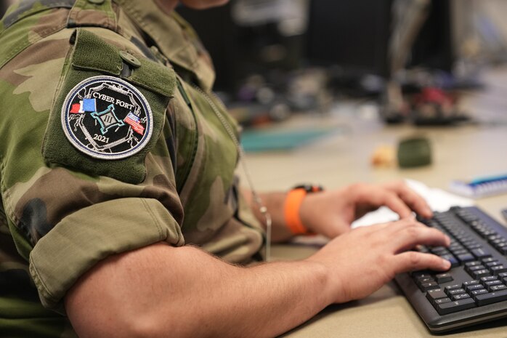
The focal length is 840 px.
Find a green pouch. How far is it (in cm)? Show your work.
Position in the image: (107, 110)
Edges: (93, 175), (119, 49)
Size in the image = √((119 - 93)² + (175 - 49)²) = 129 px
Real size ≈ 11.6 cm
Depth = focal length × real size / size in the image = 840 × 11.6 / 129 = 75.5 cm
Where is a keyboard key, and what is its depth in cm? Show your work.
Position in the image: (455, 306)
Edges: (436, 310), (474, 302)
Size in the image = √((474 - 436)² + (310 - 302)²) = 39 px
Real size ≈ 3.7 cm
Depth = focal length × real size / size in the image = 840 × 3.7 / 39 = 79.7 cm
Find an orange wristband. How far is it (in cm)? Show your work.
Position in the image: (295, 207)
Edges: (293, 233), (302, 185)
Size in the image = √((302 - 293)² + (233 - 185)²) = 49 px
Real size ≈ 6.3 cm
Depth = focal length × real size / size in the image = 840 × 6.3 / 49 = 108.0 cm
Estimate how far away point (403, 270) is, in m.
0.86
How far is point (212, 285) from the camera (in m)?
0.76
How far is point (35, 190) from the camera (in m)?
0.73
